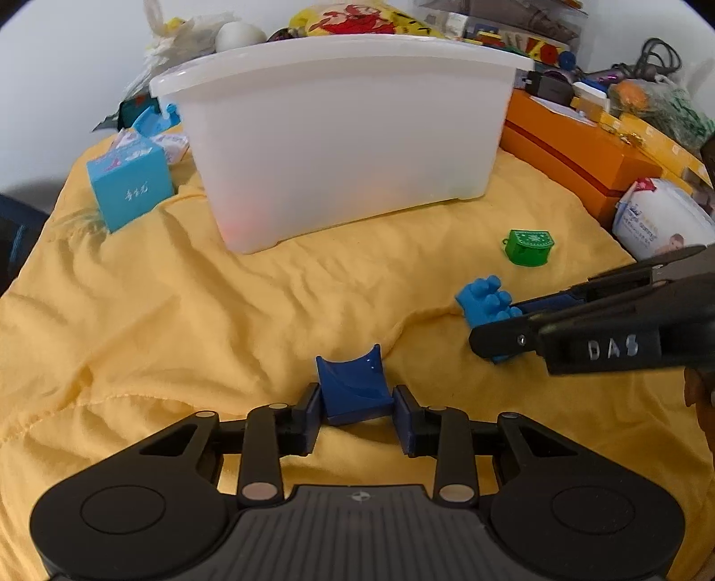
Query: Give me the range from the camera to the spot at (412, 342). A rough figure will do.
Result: about 18 cm
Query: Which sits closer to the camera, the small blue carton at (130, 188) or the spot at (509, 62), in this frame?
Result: the spot at (509, 62)
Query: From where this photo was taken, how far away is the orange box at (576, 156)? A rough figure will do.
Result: about 29 cm
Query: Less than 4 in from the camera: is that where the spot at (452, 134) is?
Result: no
